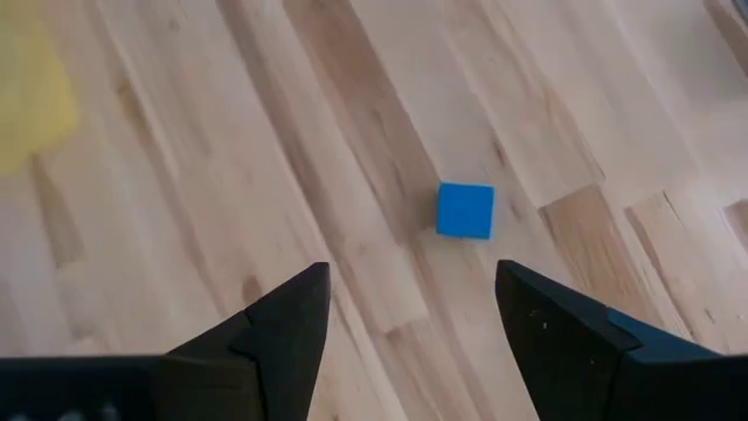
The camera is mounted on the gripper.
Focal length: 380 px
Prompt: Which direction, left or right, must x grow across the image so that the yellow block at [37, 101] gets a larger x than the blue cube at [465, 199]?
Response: Left

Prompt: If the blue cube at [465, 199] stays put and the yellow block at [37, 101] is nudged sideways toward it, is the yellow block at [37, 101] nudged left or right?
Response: Right

